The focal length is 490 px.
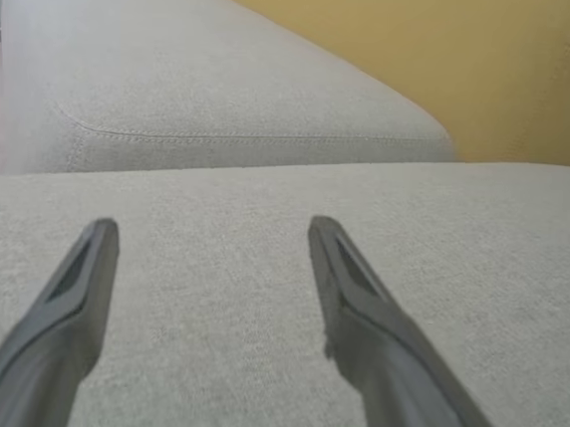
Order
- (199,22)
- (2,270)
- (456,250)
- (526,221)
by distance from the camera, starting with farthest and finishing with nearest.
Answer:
(199,22), (526,221), (456,250), (2,270)

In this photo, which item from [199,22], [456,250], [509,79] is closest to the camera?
[456,250]

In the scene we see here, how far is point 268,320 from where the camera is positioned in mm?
209

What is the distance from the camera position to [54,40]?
0.610m

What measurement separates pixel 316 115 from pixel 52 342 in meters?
0.534

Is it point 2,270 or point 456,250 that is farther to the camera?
point 456,250

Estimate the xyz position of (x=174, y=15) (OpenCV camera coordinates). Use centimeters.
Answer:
(-18.3, -33.1, 78.5)

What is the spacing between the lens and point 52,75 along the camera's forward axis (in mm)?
524

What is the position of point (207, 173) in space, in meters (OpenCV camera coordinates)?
(-0.057, -0.029, 0.354)

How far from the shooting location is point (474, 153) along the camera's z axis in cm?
75.2

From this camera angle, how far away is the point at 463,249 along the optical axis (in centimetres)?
30.8

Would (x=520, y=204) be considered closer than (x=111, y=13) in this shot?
Yes

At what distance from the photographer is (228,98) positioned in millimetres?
543

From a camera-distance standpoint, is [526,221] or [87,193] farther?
[526,221]

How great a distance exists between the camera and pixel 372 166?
1.440ft

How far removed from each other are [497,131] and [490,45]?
12.2 cm

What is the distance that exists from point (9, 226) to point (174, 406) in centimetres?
13.0

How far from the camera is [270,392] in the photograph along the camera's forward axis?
0.581ft

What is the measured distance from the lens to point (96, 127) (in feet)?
1.481

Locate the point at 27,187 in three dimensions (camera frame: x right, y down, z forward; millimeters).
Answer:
(-149, -15, 264)

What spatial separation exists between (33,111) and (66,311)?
50.5 centimetres

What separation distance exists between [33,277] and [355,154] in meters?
0.450

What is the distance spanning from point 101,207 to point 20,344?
0.199m
